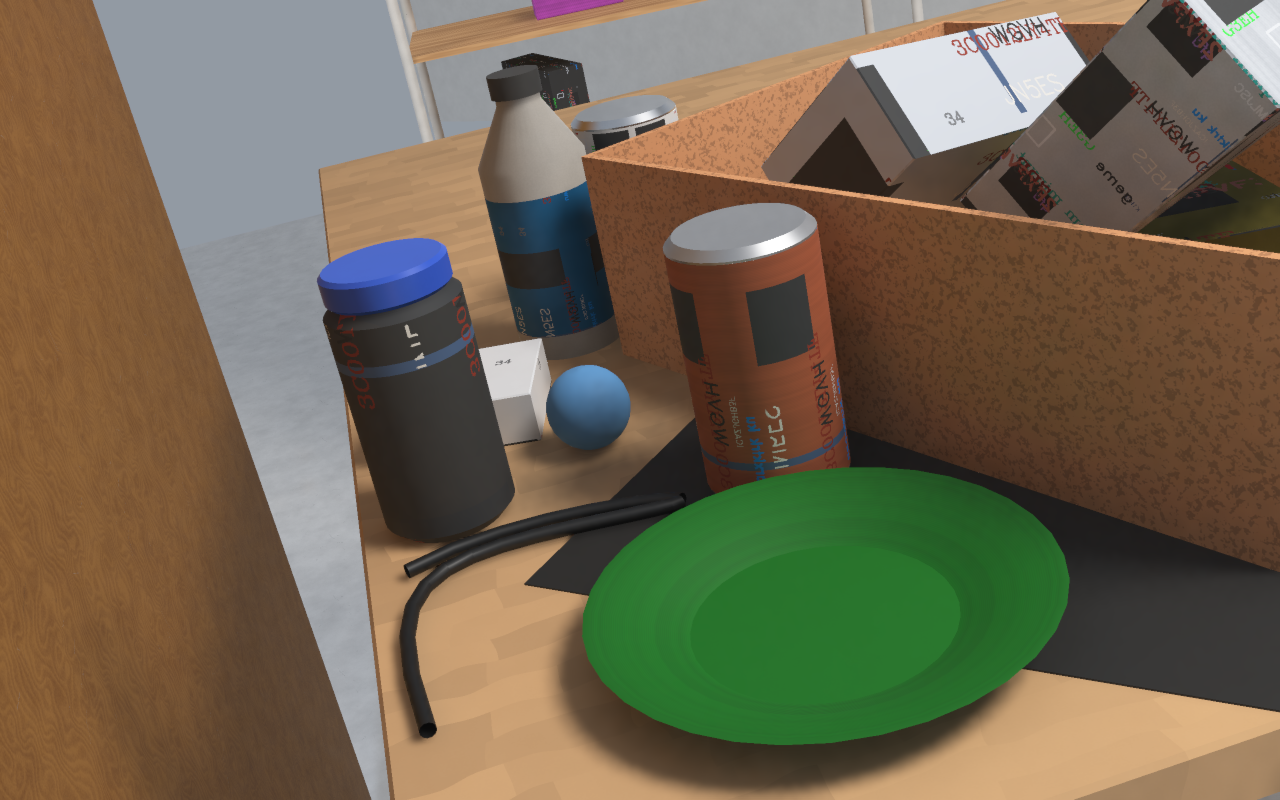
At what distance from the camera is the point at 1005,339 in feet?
1.781

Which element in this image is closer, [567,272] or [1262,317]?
[1262,317]

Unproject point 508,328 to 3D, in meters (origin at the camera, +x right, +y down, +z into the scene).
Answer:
(-0.085, -0.046, 0.867)

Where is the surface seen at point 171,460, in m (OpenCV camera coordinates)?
(-0.379, 0.049, 1.084)

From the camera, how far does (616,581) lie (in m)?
0.529

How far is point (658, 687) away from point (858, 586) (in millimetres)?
97

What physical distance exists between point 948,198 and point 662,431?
0.221 m

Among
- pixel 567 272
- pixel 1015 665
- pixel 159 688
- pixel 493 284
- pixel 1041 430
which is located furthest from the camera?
pixel 493 284

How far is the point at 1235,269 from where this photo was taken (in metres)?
0.448

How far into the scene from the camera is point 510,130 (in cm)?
75.7

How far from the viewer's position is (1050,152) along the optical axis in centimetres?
53.9

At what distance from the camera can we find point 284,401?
3.329 m

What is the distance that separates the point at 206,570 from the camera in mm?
1101

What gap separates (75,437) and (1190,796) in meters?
0.664

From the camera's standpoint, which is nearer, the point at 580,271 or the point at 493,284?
the point at 580,271

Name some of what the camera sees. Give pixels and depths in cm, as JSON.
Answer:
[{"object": "ball", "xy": [588, 407], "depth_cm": 65.6}, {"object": "jar", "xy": [416, 389], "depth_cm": 58.6}]

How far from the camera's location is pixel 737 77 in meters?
1.434

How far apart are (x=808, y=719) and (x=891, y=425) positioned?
0.212 m
